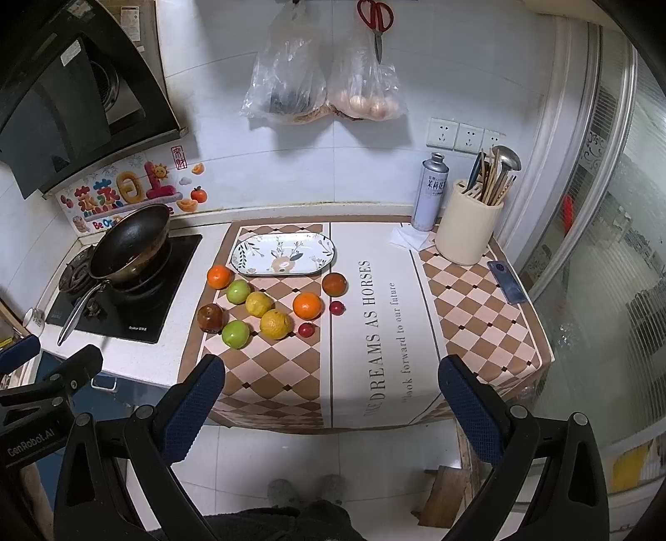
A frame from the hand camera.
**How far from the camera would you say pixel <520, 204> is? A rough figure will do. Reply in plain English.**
Seen from the camera, pixel <520, 204> lies at a depth of 635 millimetres.

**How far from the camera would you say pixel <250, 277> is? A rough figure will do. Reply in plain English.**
Seen from the camera, pixel <250, 277> lies at a depth of 652 millimetres.

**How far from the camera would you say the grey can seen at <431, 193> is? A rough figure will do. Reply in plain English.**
Seen from the camera, the grey can seen at <431, 193> lies at a depth of 667 millimetres.

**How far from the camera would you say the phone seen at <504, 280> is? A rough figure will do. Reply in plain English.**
Seen from the camera, the phone seen at <504, 280> lies at a depth of 624 millimetres.

